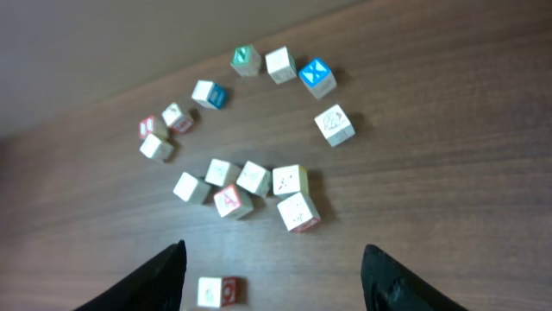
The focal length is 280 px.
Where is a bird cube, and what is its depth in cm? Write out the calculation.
Pixel: (332, 121)
Edge pixels: (325, 110), (344, 140)
Size in the image = sqrt((344 - 325)^2 + (140 - 110)^2) = 36 px
Actual size: about 4.0 cm
Distance = focal length * actual size / size in the image = 280 * 4.0 / 36 = 31.1 cm
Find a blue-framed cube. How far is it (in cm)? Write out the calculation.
Pixel: (210, 93)
Edge pixels: (194, 89), (225, 99)
Size in the image = sqrt((225 - 194)^2 + (99 - 89)^2) = 33 px
Actual size: about 4.7 cm
Distance = focal length * actual size / size in the image = 280 * 4.7 / 33 = 39.9 cm
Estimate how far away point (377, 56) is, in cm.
33.5
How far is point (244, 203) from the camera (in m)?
0.33
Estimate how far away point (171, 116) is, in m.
0.42
